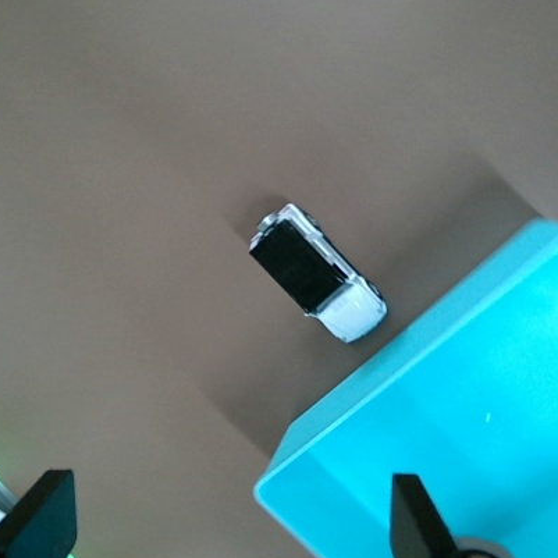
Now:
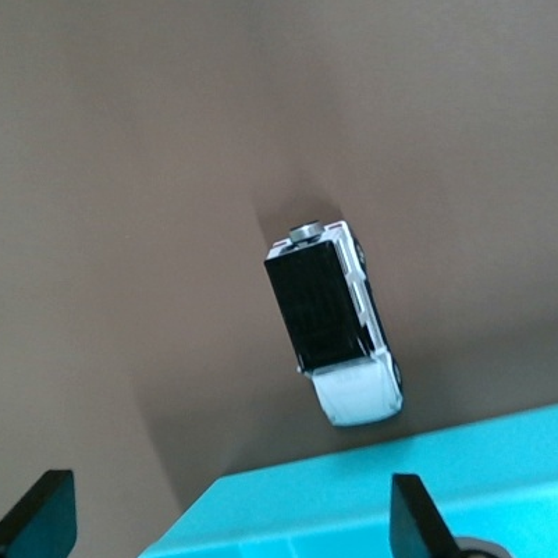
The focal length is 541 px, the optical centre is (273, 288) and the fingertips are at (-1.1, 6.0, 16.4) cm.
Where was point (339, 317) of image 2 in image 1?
[313, 266]
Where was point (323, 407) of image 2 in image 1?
[334, 333]
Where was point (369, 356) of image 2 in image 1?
[346, 283]
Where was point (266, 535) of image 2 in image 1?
[325, 430]
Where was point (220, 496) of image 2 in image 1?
[294, 431]
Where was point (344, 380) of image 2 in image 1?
[338, 308]
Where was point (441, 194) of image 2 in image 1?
[345, 156]
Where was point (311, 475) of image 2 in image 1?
[348, 385]
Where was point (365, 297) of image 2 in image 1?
[327, 246]
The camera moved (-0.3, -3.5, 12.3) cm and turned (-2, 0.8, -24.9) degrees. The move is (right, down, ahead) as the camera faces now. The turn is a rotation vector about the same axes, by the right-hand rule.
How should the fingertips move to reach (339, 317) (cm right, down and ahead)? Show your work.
Same point in image 1: (313, 266)
Lens distortion: small
Corrected for the turn = (313, 266) rotated by (2, -0.8, 24.9) degrees = (315, 265)
Parallax in y = 265 - 317 = -52 px
Pixels from centre = 265 - 288 = -23 px
Depth = (focal length · move down - pixels from centre · move ahead) / parallax = (541 · (-3.5) - (-23) · 12.3) / (-52) = (-1893.5 - (-282.9)) / (-52) = -1610.6 / (-52) = 31.0 cm
Right of the camera = (x - centre x) · depth / focal length = (339 - 273) · 31.0 / 541 = 3.8 cm
Down from the camera = (y - centre y) · depth / focal length = (317 - 288) · 31.0 / 541 = 1.7 cm
Offset = (right, down, depth) - fingertips = (3.8, 1.7, 31.0) - (-1.1, 6.0, 16.4) = (4.9, -4.3, 14.6) cm
Would the fingertips close on that exact spot? no
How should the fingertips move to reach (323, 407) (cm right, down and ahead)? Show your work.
Same point in image 1: (334, 333)
Lens distortion: small
Corrected for the turn = (334, 333) rotated by (2, -0.8, 24.9) degrees = (306, 334)
Parallax in y = 334 - 407 = -73 px
Pixels from centre = 334 - 288 = 46 px
Depth = (focal length · move down - pixels from centre · move ahead) / parallax = (541 · (-3.5) - 46 · 12.3) / (-73) = (-1893.5 - 565.8) / (-73) = -2459.3 / (-73) = 33.7 cm
Right of the camera = (x - centre x) · depth / focal length = (323 - 273) · 33.7 / 541 = 3.1 cm
Down from the camera = (y - centre y) · depth / focal length = (407 - 288) · 33.7 / 541 = 7.4 cm
Offset = (right, down, depth) - fingertips = (3.1, 7.4, 33.7) - (-1.1, 6.0, 16.4) = (4.2, 1.4, 17.3) cm
Would the fingertips close on that exact spot? no
